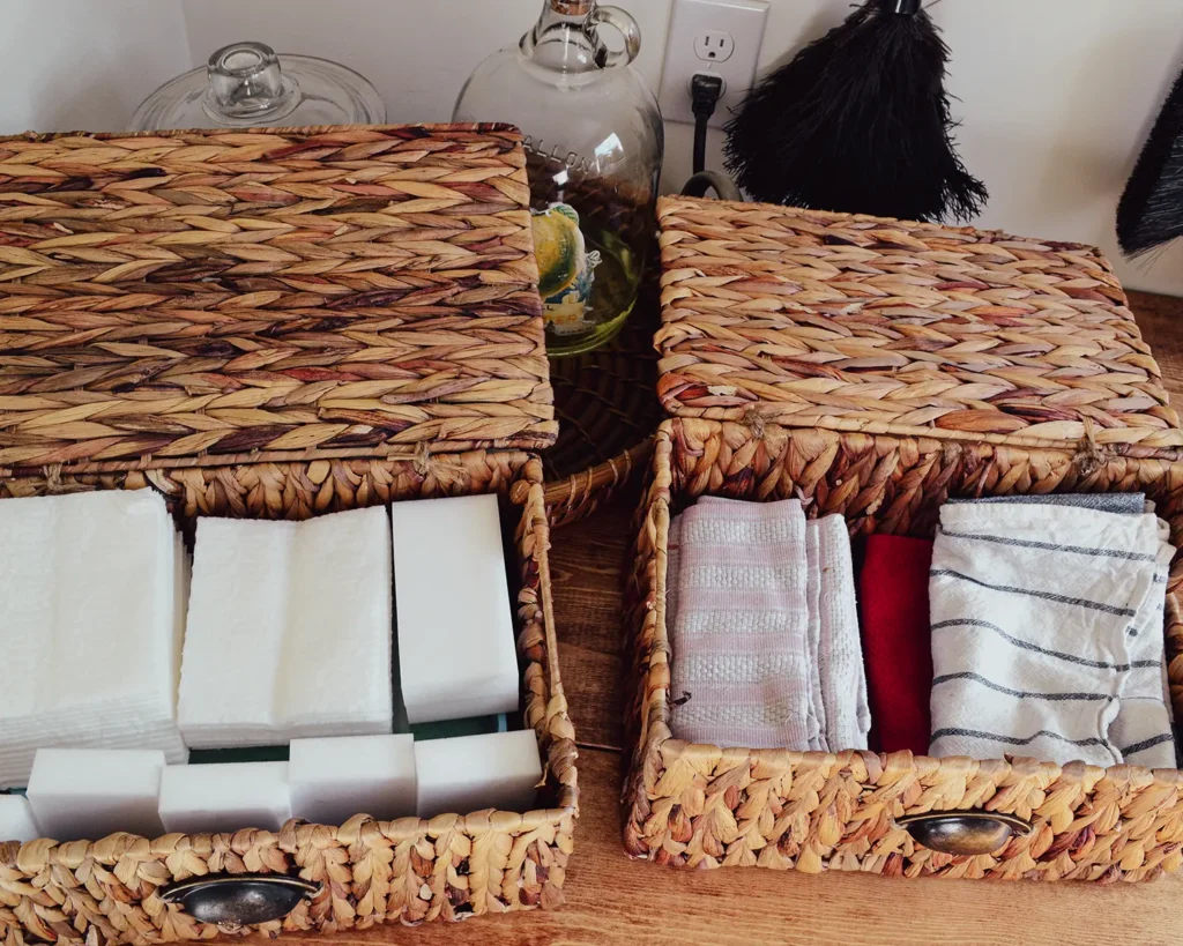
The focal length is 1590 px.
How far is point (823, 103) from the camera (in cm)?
101.6
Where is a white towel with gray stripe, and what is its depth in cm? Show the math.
Location: (1049, 635)
Endpoints: (1006, 505), (1090, 762)
Size in the image = sqrt((1090 - 1006)^2 + (762 - 505)^2) = 270 px
True size: about 15.0 cm
Distance from the camera = focal length * true size / size in the image = 1590 * 15.0 / 270 = 88.3 cm
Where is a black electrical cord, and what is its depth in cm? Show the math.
Location: (702, 111)
Endpoints: (697, 172), (706, 72)
Size in the image = sqrt((706 - 697)^2 + (172 - 72)^2) = 100 px
True size: about 7.1 cm
Distance from the camera = focal length * true size / size in the image = 1590 * 7.1 / 100 = 112.9 cm
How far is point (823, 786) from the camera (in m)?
0.796
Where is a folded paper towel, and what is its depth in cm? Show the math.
Location: (288, 631)
Endpoints: (233, 746), (351, 509)
Size in the image = sqrt((351 - 233)^2 + (746 - 509)^2) = 265 px
True size: about 13.6 cm
Distance from the camera = focal length * true size / size in the image = 1590 * 13.6 / 265 = 81.6 cm
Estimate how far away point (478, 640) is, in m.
0.814
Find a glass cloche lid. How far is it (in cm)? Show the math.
Location: (261, 92)
Endpoints: (136, 109), (376, 90)
Size in the image = sqrt((376 - 136)^2 + (109 - 90)^2) = 241 px
True size: about 15.3 cm
Distance from the camera = focal length * true size / size in the image = 1590 * 15.3 / 241 = 100.9 cm
